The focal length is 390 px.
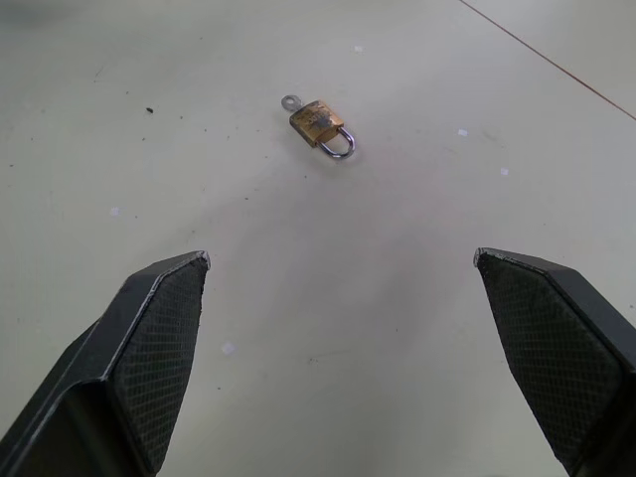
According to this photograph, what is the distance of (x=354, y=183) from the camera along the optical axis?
7.96 inches

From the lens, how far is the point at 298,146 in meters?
0.213

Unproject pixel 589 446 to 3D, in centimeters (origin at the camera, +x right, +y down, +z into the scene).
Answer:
(4.5, 3.4, 6.3)

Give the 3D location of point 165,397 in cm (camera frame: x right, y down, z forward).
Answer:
(-2.7, 3.0, 7.2)

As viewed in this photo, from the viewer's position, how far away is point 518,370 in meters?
0.084

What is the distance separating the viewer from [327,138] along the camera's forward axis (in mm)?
214

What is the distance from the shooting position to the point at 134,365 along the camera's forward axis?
0.204ft

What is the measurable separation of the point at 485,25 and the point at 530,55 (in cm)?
3.6

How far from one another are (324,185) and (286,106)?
56 mm

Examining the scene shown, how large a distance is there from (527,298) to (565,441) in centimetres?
2.6

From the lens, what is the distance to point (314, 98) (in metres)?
0.226

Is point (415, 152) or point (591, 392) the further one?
point (415, 152)

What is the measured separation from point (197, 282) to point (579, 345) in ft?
0.257

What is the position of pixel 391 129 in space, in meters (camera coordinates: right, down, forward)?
(0.044, -0.061, 0.218)

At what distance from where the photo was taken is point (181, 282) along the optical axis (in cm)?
8.4

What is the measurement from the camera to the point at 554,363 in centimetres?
7.1

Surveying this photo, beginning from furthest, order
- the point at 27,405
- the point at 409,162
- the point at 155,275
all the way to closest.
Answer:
the point at 409,162 → the point at 155,275 → the point at 27,405

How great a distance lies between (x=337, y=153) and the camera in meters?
0.209

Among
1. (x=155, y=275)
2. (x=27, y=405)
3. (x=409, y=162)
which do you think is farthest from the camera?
(x=409, y=162)

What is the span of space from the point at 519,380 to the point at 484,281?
0.026 meters

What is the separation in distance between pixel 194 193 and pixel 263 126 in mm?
55

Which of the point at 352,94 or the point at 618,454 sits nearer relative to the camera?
the point at 618,454

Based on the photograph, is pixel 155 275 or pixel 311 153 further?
pixel 311 153
